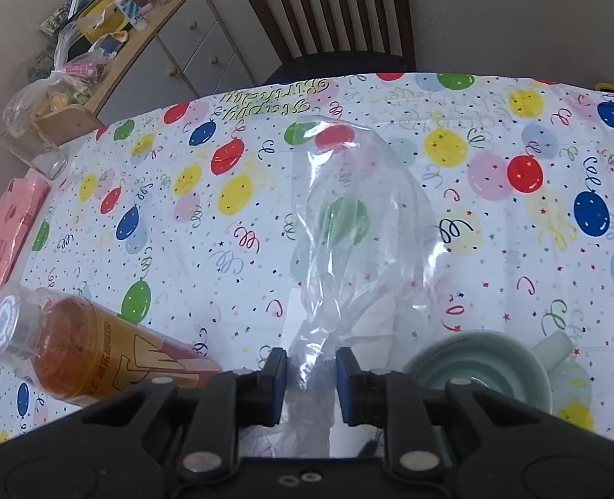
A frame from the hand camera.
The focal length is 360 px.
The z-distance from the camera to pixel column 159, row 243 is 41 cm.
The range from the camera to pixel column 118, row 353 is 19 cm.
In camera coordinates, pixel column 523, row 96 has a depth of 34 cm.
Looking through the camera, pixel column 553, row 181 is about 28 cm away.
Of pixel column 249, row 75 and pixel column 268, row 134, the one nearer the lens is pixel column 268, row 134.
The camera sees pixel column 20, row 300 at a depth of 15 cm.
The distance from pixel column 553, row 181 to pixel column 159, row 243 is 42 cm.
